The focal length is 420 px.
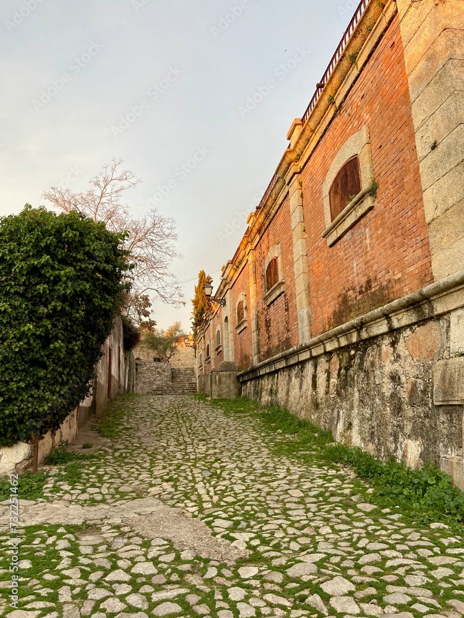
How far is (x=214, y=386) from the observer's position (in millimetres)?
15273

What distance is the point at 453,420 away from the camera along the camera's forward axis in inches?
163

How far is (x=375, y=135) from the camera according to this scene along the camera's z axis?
241 inches

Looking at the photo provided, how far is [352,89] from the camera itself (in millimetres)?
6812

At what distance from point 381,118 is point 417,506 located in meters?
4.99

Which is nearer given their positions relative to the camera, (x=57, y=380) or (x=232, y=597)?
(x=232, y=597)

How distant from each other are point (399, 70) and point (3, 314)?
618 centimetres

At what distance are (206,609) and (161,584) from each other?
477mm

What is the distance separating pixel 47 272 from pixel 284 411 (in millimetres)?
6066

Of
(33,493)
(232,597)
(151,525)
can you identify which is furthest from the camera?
(33,493)

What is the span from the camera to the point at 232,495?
5.08 metres

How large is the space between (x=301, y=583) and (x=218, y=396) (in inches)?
486

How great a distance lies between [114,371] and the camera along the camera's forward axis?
50.5 ft

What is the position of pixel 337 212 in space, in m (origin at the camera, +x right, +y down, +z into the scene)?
(1.89, -1.74, 7.50)

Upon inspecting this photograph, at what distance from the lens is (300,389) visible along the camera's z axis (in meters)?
8.84

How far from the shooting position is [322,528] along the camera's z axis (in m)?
3.96

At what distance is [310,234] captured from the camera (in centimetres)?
886

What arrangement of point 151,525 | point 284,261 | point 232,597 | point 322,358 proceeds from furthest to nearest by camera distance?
1. point 284,261
2. point 322,358
3. point 151,525
4. point 232,597

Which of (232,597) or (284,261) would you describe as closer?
(232,597)

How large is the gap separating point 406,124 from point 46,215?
514 centimetres

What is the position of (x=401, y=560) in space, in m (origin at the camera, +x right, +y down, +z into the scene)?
(1.27, 1.89, 3.12)

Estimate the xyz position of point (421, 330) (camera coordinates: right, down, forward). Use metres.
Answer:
(2.18, 0.24, 4.80)
